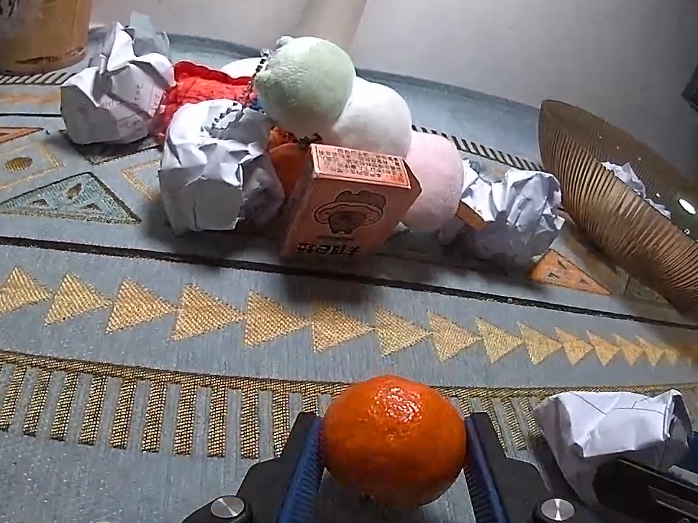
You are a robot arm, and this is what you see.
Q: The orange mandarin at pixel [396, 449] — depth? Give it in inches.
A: 3.9 in
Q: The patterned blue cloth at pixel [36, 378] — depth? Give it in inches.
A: 4.3 in
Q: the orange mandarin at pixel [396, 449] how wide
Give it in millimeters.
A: 38 mm
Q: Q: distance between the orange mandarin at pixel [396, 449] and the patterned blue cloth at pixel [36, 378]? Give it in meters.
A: 0.119 m
